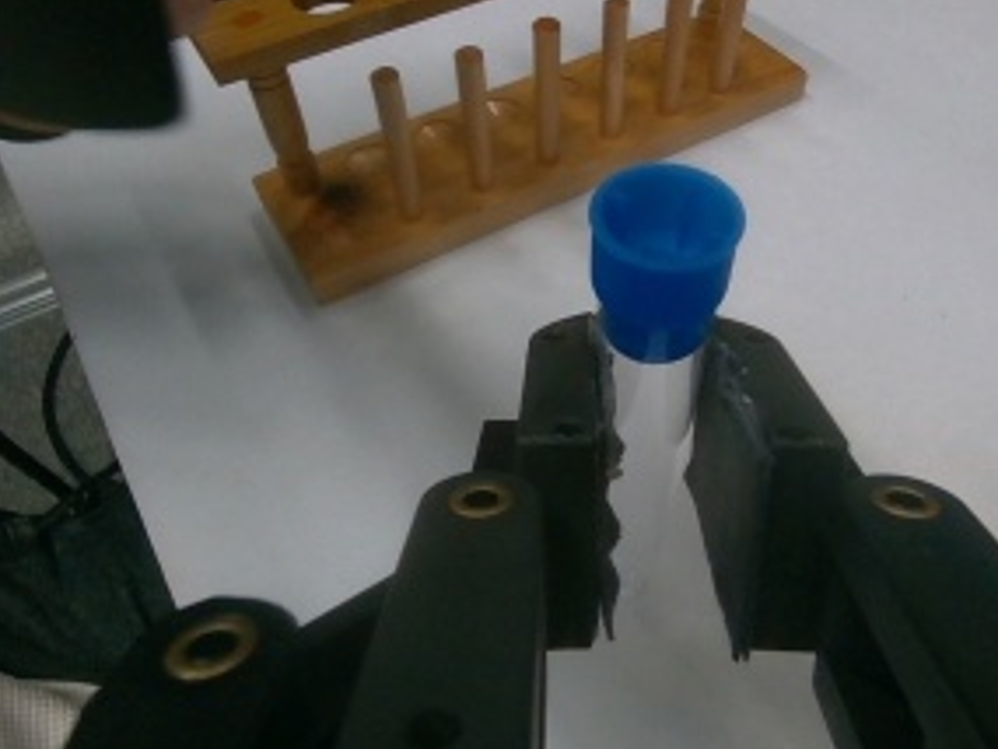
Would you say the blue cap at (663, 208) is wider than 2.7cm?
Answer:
No
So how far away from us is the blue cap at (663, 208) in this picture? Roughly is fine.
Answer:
The depth is 0.07m.
